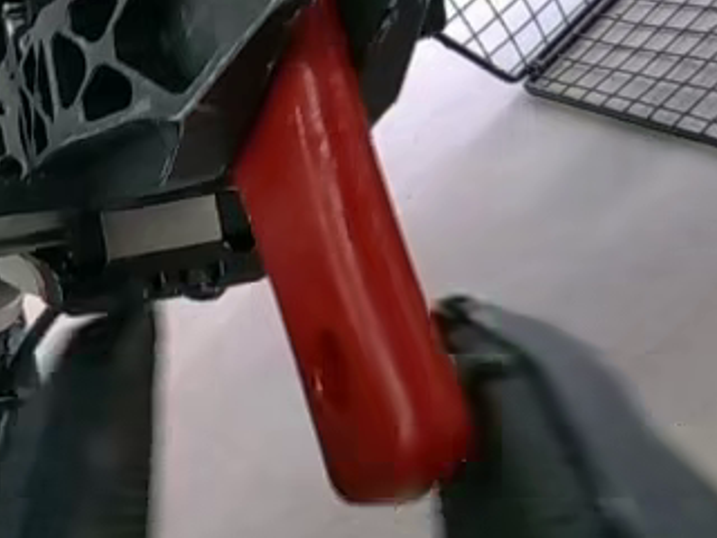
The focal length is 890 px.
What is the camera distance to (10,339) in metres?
0.276

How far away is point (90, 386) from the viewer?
7.3cm

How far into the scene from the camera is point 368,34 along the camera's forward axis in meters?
0.074

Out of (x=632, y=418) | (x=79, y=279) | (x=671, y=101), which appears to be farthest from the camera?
(x=671, y=101)

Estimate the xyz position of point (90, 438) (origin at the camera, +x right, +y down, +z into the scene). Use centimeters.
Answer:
(-2.1, 1.3, 6.7)

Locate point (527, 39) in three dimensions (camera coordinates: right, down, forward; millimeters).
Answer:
(72, -100, 400)

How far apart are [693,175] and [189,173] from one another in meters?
0.248

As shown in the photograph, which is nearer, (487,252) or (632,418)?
(632,418)

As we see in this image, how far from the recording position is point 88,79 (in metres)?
0.085

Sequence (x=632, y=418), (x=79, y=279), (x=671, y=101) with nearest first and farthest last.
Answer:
(x=632, y=418)
(x=79, y=279)
(x=671, y=101)

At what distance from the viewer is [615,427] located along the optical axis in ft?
0.231

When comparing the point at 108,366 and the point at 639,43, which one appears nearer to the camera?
the point at 108,366

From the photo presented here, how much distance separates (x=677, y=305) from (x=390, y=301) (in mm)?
214

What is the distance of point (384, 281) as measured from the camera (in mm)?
71

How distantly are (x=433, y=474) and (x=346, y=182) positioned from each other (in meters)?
0.024

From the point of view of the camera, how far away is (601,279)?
0.289 metres

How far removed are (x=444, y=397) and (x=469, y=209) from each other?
28.6 centimetres

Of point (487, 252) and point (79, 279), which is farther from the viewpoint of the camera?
point (487, 252)

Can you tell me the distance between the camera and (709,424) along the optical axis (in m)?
0.237

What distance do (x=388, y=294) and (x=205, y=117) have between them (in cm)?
2.1

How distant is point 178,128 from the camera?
0.074 metres

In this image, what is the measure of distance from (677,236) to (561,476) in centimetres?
23.3

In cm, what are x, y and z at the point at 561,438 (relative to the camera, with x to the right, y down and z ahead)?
(1.5, 1.2, 6.8)
